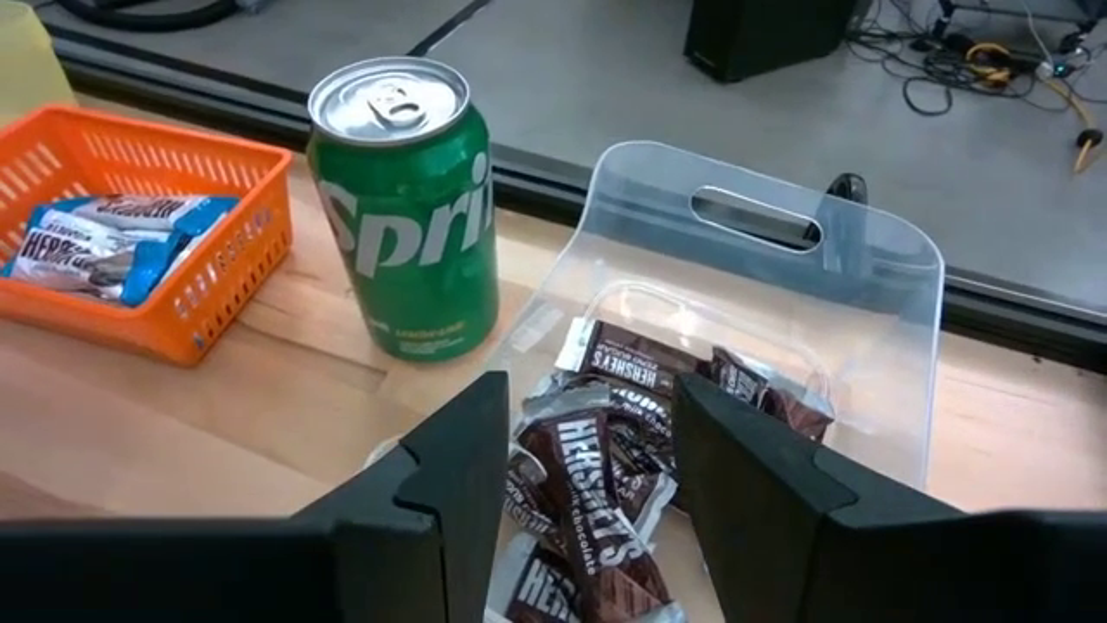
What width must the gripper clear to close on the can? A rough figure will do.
6 centimetres.
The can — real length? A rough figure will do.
12 centimetres.
